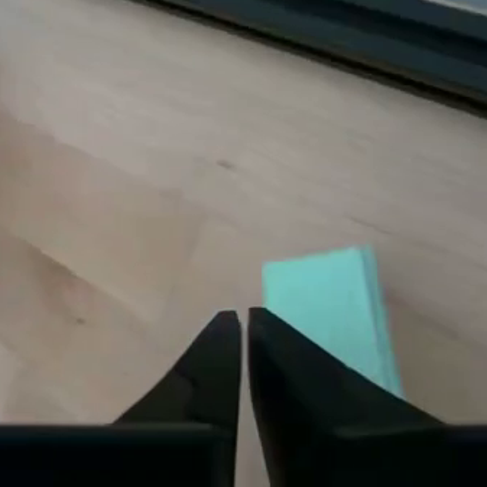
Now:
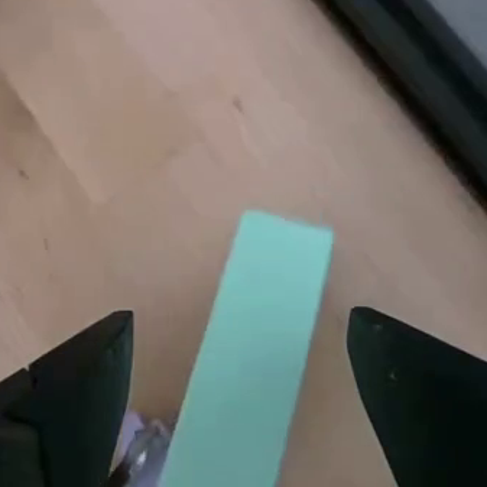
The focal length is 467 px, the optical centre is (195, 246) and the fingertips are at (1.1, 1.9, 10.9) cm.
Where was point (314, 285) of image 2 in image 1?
[361, 303]
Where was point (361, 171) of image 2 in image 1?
[373, 164]
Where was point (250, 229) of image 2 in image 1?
[275, 280]
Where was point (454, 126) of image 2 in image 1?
[429, 72]
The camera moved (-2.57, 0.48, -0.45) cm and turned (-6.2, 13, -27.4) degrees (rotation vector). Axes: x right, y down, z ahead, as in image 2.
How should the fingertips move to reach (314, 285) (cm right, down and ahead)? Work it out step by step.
Match in image 1: (361, 303)
Lens distortion: small
With the camera's turn undone = (361, 303) rotated by (6.2, -13, 27.4) degrees = (221, 294)
Parallax in x = 221 - 314 = -93 px
Pixels from centre = 221 - 195 = 26 px
Depth = (focal length * move right - pixels from centre * move ahead) / parallax = (467 * (-2.57) - 26 * (-0.45)) / (-93) = (-1200.19 - (-11.7)) / (-93) = -1188.49 / (-93) = 12.8 cm
Right of the camera = (x - centre x) * depth / focal length = (314 - 195) * 12.8 / 467 = 3.3 cm
Down from the camera = (y - centre y) * depth / focal length = (285 - 246) * 12.8 / 467 = 1.1 cm
Offset = (right, down, depth) - fingertips = (3.3, 1.1, 12.8) - (1.1, 1.9, 10.9) = (2.2, -0.8, 1.9) cm
Between the fingers? no
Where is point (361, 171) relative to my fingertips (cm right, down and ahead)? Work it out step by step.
Match in image 1: (373, 164)
Lens distortion: small
With the camera's turn undone = (373, 164) rotated by (6.2, -13, 27.4) degrees = (293, 183)
Parallax in x = 293 - 361 = -68 px
Pixels from centre = 293 - 195 = 98 px
Depth = (focal length * move right - pixels from centre * move ahead) / parallax = (467 * (-2.57) - 98 * (-0.45)) / (-68) = (-1200.19 - (-44.1)) / (-68) = -1156.09 / (-68) = 17.0 cm
Right of the camera = (x - centre x) * depth / focal length = (361 - 195) * 17.0 / 467 = 6.0 cm
Down from the camera = (y - centre y) * depth / focal length = (171 - 246) * 17.0 / 467 = -2.7 cm
Offset = (right, down, depth) - fingertips = (6.0, -2.7, 17.0) - (1.1, 1.9, 10.9) = (4.9, -4.6, 6.1) cm
Between the fingers? no
